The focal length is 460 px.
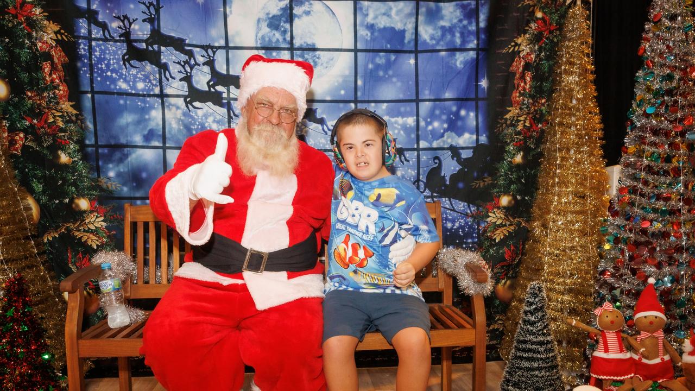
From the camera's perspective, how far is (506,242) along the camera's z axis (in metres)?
3.31

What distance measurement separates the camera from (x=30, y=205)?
2.90m

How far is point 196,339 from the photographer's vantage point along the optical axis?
1.96 meters

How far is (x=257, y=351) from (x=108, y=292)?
1049 mm

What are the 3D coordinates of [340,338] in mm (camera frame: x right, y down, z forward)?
(-33, 646, 2064)

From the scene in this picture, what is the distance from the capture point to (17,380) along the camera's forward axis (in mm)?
2256

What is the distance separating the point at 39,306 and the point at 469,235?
2833mm

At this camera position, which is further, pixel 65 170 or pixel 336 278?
pixel 65 170

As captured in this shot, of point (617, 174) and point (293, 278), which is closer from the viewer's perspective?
point (293, 278)

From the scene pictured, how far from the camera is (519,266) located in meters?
3.32

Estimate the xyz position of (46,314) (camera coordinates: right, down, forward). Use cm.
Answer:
(-185, 73, 280)

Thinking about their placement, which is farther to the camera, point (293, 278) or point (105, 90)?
point (105, 90)

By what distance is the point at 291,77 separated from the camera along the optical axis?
2.47 m

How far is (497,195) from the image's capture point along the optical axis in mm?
3266

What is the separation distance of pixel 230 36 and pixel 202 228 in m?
1.55

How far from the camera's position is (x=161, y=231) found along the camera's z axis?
283cm

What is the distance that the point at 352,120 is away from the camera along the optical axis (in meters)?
2.39

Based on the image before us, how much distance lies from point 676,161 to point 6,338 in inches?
144

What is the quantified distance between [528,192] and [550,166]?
0.27 m

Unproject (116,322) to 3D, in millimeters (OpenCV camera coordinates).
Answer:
(-1252, 687, 2469)

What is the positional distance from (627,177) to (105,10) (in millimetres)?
3362
